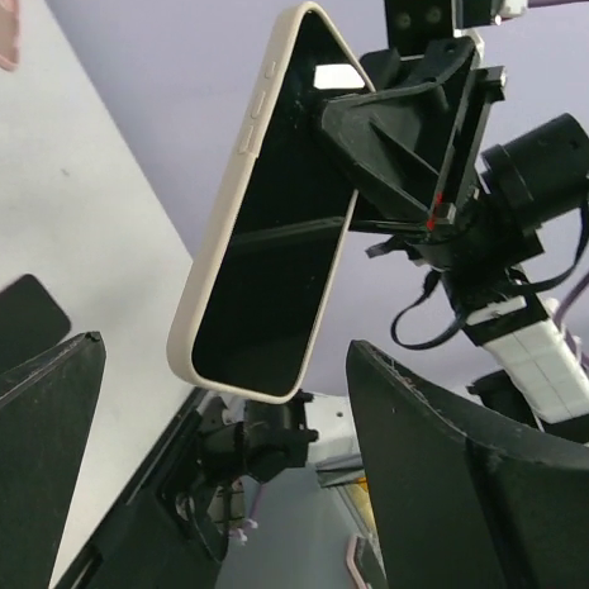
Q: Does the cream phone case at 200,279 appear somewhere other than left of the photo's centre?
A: No
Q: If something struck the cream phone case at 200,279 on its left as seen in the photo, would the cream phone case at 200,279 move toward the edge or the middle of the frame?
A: The middle
